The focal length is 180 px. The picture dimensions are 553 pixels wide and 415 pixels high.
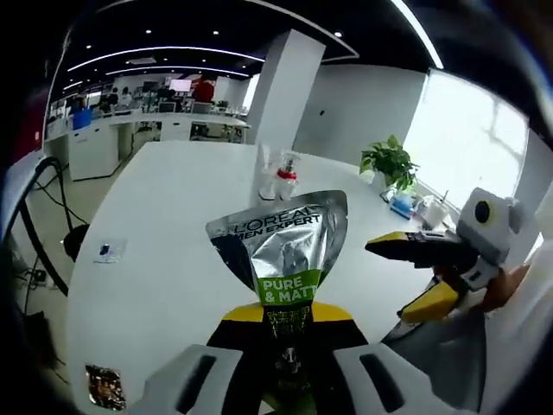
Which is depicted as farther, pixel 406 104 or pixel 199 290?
pixel 406 104

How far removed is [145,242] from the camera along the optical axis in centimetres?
25.5

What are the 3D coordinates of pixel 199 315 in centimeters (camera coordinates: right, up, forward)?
(-11.2, -12.6, 19.6)

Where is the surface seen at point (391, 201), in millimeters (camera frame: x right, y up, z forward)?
(555, 86, 828)

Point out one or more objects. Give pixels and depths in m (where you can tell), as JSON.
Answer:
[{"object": "small dark packet", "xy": [104, 386]}, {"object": "white table", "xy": [173, 233], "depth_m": 0.301}, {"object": "flat sachet", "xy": [107, 251]}]

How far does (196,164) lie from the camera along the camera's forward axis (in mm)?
606

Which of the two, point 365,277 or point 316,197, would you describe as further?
point 365,277

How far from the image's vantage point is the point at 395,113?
6.268 ft

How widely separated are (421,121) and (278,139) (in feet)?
7.171

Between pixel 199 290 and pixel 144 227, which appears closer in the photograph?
pixel 199 290

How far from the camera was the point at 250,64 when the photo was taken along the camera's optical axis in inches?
152.25

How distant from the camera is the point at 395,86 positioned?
69.92 inches

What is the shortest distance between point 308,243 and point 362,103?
310.0 centimetres

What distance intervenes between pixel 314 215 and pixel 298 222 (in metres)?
0.011

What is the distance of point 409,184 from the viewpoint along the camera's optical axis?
950 mm

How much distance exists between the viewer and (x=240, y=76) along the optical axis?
4.591 meters

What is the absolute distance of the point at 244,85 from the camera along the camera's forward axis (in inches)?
191.86

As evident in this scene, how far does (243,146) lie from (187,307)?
3.213 feet
